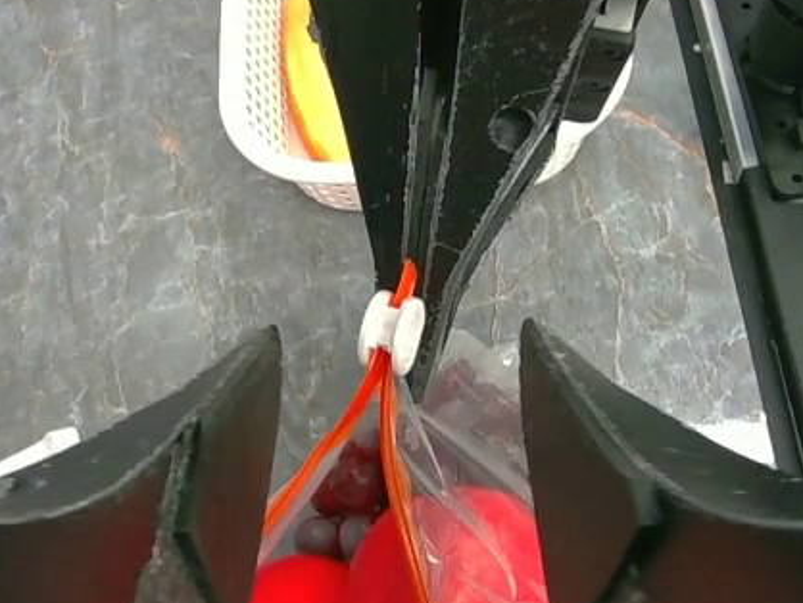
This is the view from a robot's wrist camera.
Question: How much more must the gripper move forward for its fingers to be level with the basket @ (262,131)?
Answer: 27.5 cm more.

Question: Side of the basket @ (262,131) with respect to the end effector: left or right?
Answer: Left.

